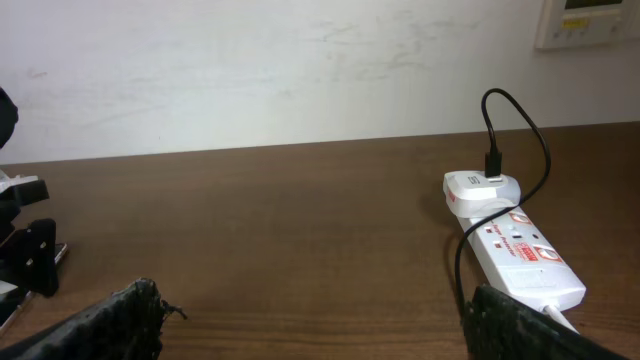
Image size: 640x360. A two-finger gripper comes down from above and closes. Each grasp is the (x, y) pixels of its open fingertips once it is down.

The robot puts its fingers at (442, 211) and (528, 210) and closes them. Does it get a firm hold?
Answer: Yes

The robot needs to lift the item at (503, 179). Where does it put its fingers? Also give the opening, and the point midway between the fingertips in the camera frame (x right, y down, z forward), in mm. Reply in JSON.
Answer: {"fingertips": [[443, 215], [529, 210]], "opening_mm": 89, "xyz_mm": [180, 36, 342]}

